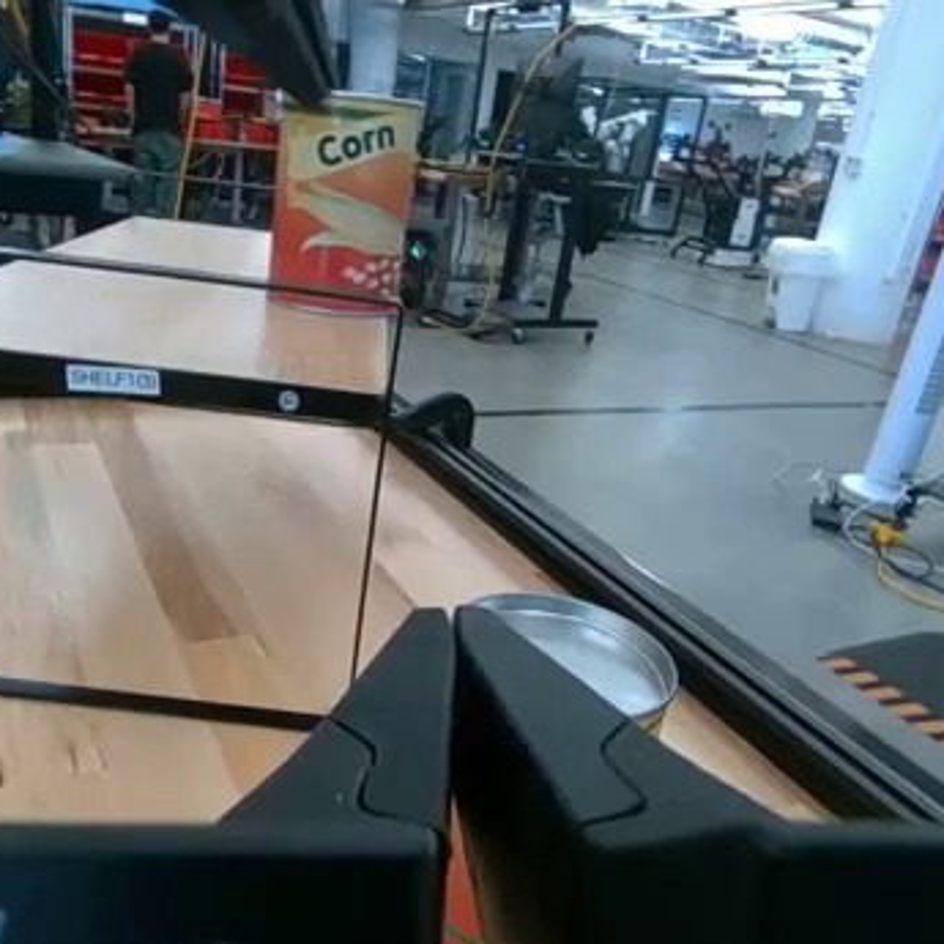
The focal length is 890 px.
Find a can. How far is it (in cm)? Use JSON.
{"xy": [343, 195], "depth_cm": 41.5}
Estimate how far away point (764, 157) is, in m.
4.923
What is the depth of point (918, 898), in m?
0.034
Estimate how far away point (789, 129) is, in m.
4.980
